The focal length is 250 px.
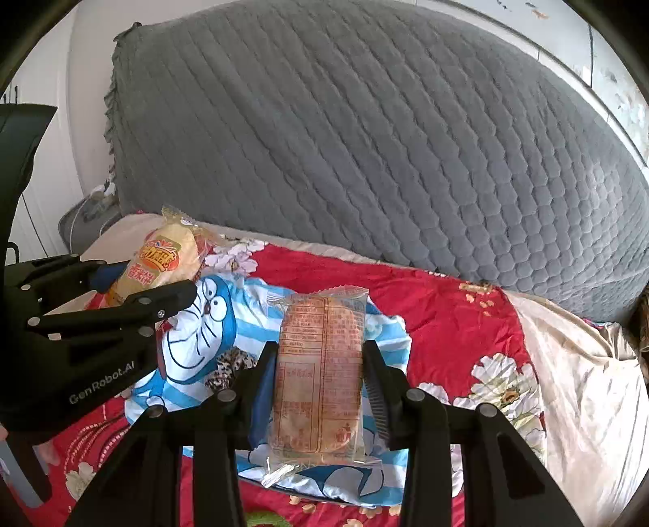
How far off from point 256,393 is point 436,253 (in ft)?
1.66

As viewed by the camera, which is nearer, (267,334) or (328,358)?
(328,358)

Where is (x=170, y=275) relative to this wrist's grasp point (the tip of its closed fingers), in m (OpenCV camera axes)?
(-0.092, -0.041, 0.001)

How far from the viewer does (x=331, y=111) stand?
37.5 cm

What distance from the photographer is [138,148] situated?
445 millimetres

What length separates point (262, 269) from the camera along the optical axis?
437 mm

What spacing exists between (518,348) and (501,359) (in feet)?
0.18

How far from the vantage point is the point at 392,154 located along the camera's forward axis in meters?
0.40

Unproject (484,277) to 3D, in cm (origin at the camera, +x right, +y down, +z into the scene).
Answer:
(38.4, -1.5, 50.0)

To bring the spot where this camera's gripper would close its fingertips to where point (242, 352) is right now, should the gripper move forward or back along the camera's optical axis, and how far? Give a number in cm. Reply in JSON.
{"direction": "forward", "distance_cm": 15.2}

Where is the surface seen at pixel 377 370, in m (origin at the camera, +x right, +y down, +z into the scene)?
(0.021, 0.033, 0.090)

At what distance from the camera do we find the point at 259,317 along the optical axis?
0.34 m

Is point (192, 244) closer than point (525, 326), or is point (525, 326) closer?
point (192, 244)

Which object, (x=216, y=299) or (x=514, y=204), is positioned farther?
(x=514, y=204)

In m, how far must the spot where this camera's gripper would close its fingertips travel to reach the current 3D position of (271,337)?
0.23

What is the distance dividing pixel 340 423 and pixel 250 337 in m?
0.27

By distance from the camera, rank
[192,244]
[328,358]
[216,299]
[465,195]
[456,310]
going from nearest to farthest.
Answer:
1. [328,358]
2. [192,244]
3. [216,299]
4. [456,310]
5. [465,195]

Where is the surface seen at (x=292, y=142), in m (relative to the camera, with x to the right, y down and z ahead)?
(-0.057, -0.269, 0.420)

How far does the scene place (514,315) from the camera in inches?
14.41

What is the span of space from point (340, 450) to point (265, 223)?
19.92 inches

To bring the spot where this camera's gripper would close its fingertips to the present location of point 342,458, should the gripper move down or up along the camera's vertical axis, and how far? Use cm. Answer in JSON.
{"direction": "down", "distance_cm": 3.5}

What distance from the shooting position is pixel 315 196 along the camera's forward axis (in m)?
0.47

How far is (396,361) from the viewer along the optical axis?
282 mm

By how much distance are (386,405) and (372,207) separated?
446mm

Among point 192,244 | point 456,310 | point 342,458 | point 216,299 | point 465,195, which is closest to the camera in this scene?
point 342,458

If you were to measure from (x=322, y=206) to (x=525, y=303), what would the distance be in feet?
1.75

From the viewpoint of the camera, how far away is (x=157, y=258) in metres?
0.13
